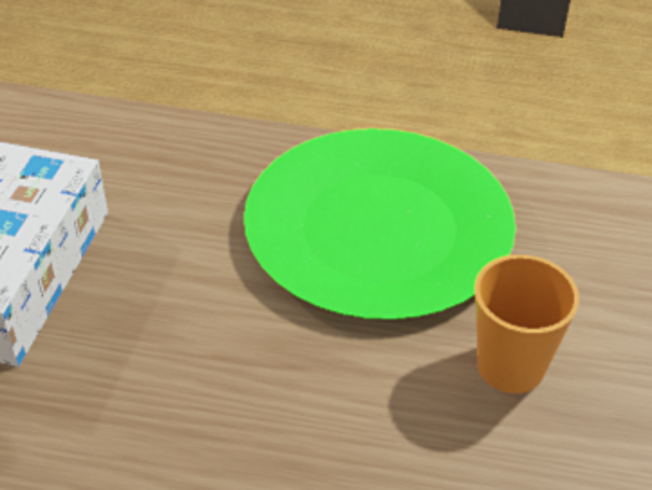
Of the plate at x=378, y=223 and pixel x=73, y=67, the shallower in depth is the plate at x=378, y=223.
The distance between the lens and the cup at x=521, y=304 is 28.2in.
The camera sees pixel x=470, y=284 at a depth of 29.8in.
In this photo, of pixel x=528, y=264 and pixel x=250, y=207, the more distant one is pixel x=250, y=207.
Relative to the camera, pixel x=470, y=235 sits at a depth of 31.5in.
From the lens, pixel x=275, y=395 is about 27.9in away.
In camera coordinates, pixel x=53, y=154 has a depth of 31.1in.
Going straight from the cup at x=521, y=304 to pixel x=528, y=264 covers 1.4in.
